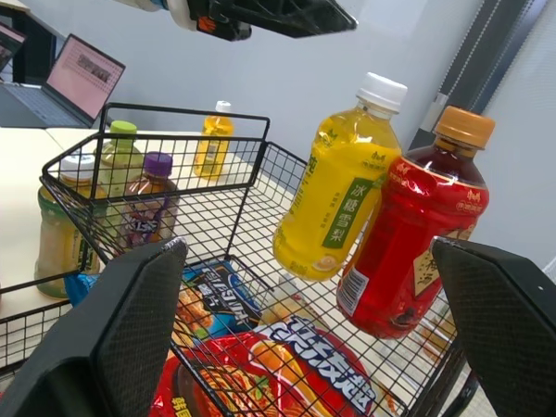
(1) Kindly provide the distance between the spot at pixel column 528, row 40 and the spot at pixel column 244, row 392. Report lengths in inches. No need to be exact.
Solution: About 29 inches.
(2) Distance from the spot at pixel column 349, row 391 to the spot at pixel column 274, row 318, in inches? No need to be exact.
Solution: About 3 inches.
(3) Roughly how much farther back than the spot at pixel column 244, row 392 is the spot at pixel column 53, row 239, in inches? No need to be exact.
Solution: About 3 inches.
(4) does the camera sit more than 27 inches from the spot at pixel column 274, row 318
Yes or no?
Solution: No.
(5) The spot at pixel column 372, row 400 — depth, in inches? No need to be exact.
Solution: About 11 inches.
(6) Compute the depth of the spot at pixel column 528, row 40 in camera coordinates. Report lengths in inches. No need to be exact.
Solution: About 24 inches.
